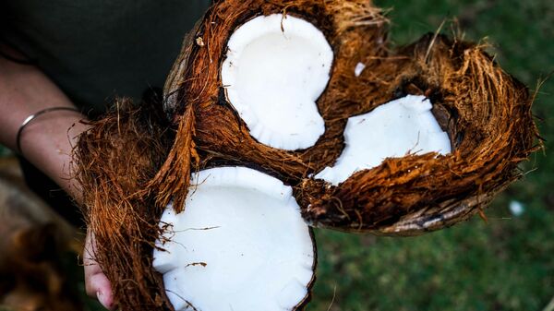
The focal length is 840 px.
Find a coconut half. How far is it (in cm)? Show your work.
Position in the image: (278, 79)
Opposite edges: (270, 15), (288, 149)
Apparent size = sqrt((288 - 270)^2 + (149 - 15)^2) = 135 px
Actual size ≈ 10.0 cm
Distance = focal length * actual size / apparent size = 840 * 10.0 / 135 = 62.2 cm
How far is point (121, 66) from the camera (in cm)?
67.9
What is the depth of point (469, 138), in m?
0.594
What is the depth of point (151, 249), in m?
0.571
